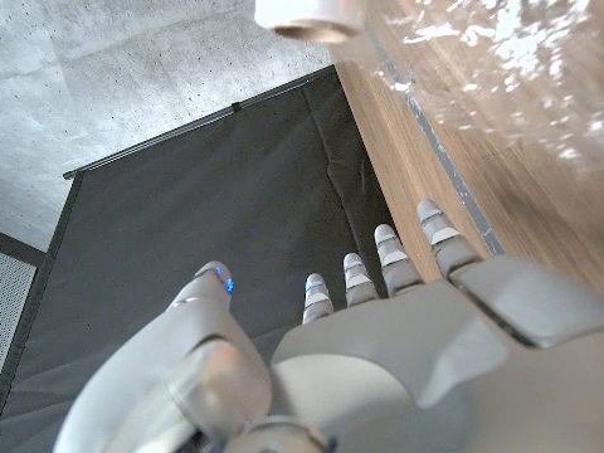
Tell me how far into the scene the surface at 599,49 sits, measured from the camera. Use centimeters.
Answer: I'd estimate 11.7 cm.
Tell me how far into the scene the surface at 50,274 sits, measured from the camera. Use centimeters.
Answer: I'd estimate 74.8 cm.
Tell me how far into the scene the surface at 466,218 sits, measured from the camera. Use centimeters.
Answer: I'd estimate 26.3 cm.
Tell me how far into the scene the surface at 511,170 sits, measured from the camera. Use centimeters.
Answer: I'd estimate 18.7 cm.
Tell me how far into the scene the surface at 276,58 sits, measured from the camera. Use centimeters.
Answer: I'd estimate 92.0 cm.
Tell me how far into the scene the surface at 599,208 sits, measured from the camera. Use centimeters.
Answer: I'd estimate 13.0 cm.
